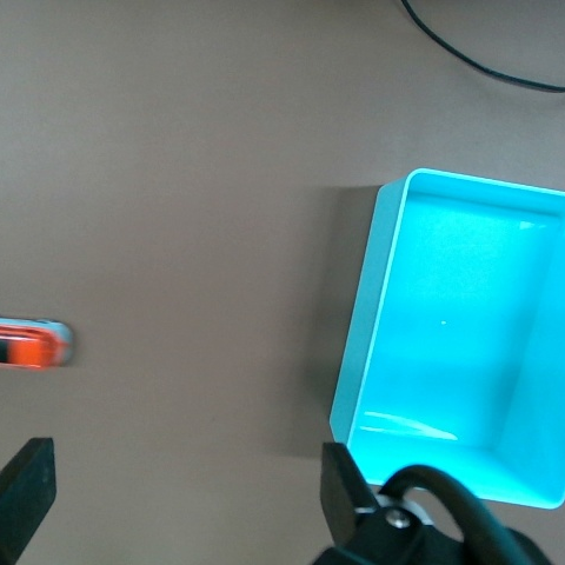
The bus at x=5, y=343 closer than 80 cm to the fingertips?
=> Yes.
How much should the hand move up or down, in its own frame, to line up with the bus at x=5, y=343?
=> Down by 4.4 cm.
